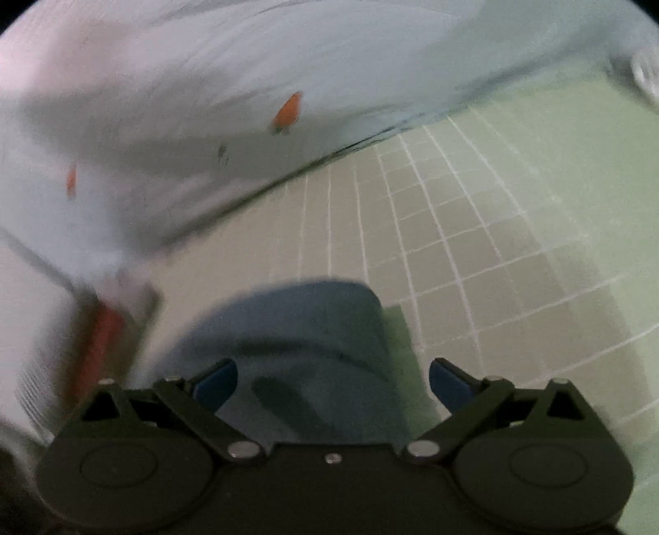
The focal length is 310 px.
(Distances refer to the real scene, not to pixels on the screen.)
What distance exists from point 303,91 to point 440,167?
19.5 cm

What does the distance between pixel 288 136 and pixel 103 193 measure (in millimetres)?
418

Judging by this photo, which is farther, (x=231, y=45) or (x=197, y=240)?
(x=197, y=240)

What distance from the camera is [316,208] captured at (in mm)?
405

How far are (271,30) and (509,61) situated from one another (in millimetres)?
301

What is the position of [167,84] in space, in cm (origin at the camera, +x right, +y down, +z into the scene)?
(-22.9, -27.6, 30.7)

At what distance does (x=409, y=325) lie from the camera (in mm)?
238

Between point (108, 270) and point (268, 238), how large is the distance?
1.699 feet

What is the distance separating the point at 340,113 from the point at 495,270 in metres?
0.280

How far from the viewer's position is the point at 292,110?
35.3 cm

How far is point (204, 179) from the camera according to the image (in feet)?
1.511

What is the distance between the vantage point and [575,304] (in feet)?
0.558

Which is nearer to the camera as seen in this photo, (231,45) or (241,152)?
(231,45)

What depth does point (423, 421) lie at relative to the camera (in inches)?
7.32

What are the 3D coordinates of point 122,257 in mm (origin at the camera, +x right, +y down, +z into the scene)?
(-523, -69, 621)

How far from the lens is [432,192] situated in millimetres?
308

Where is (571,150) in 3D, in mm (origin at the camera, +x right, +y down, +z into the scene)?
(256, -145, 232)

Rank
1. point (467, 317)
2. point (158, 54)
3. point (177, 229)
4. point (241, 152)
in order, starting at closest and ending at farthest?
point (467, 317), point (158, 54), point (241, 152), point (177, 229)

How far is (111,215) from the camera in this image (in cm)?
52.1

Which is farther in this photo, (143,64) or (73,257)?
(73,257)

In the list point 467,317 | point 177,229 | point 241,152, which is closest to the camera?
point 467,317

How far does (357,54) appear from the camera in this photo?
0.286 meters

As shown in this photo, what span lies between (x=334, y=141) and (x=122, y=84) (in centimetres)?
33.9
